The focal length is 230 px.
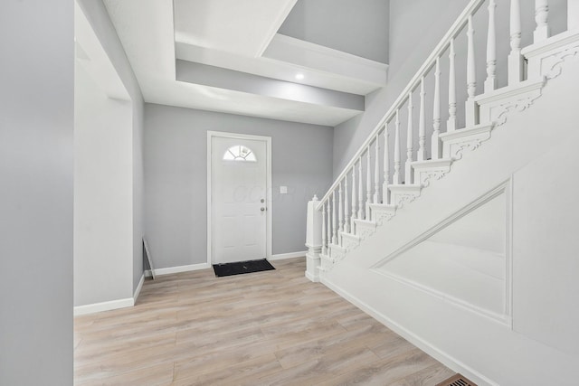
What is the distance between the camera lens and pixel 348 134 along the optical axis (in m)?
3.95

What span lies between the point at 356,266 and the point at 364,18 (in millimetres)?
3294

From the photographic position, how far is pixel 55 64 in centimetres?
86

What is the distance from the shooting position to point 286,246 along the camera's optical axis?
4.08 m

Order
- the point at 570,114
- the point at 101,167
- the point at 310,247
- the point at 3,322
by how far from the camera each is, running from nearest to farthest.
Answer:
the point at 3,322, the point at 570,114, the point at 101,167, the point at 310,247

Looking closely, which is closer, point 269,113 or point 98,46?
point 98,46

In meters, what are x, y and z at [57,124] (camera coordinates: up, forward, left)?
(0.26, 0.88, 0.87)

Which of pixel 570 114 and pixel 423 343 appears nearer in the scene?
pixel 570 114

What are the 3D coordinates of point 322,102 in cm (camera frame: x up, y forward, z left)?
(127, 327, -46)

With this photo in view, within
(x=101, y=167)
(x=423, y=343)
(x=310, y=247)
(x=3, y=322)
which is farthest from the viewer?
(x=310, y=247)

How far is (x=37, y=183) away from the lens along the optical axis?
2.52ft

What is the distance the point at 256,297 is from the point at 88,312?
163cm

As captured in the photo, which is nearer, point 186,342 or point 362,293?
point 186,342

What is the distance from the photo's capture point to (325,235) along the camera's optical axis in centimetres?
313

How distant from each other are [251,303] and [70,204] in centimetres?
194

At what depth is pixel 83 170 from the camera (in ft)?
7.29

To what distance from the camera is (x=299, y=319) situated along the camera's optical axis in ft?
7.14

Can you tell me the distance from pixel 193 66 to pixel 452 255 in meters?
3.08

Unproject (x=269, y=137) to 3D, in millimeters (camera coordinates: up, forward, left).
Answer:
(920, 3875, 339)

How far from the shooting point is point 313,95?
127 inches

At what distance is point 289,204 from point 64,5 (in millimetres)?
3445

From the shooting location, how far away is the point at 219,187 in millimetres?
3654

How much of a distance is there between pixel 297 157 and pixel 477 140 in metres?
2.86
